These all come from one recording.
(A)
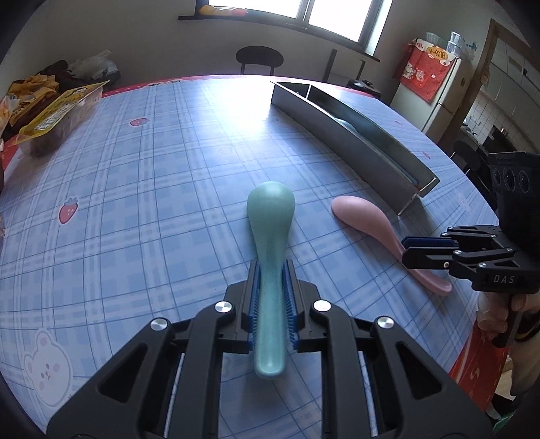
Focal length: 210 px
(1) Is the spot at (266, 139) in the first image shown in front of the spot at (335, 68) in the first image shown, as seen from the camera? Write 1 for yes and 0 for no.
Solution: 1
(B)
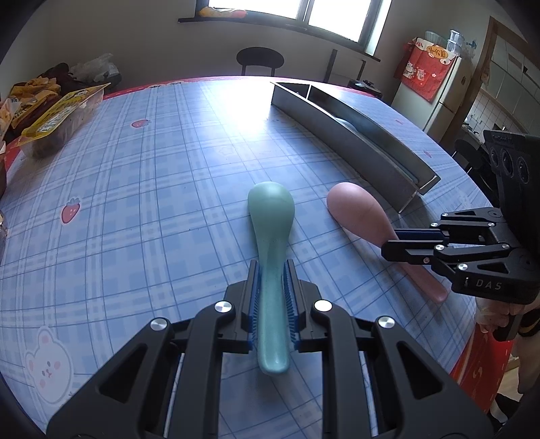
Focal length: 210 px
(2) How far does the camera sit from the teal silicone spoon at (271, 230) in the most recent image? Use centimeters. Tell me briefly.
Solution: About 13.9cm.
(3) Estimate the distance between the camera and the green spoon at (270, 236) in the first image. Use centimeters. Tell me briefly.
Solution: Approximately 13.6cm.
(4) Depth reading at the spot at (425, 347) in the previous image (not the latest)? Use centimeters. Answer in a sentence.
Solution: The camera is 10.8cm from the spot at (425, 347) in the previous image (not the latest).
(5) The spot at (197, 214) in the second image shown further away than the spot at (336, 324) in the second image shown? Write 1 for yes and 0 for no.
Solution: 1
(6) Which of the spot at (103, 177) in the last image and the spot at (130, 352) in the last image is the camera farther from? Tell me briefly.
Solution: Farther: the spot at (103, 177) in the last image
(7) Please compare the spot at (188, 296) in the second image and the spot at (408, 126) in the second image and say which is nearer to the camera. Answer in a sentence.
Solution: It looks like the spot at (188, 296) in the second image is nearer.
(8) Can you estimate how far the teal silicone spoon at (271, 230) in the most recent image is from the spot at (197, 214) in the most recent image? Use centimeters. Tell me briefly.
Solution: Somewhere around 5.8cm.
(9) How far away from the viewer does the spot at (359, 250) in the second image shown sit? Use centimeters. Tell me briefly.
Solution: Maybe 15.8cm.
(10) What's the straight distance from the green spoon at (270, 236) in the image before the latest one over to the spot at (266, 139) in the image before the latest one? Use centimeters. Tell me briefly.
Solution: My estimate is 14.4cm.
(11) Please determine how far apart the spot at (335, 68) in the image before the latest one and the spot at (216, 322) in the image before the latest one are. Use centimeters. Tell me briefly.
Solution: It comes to 170.1cm.
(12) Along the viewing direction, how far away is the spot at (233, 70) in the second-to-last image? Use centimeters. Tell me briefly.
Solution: Depth: 97.8cm.
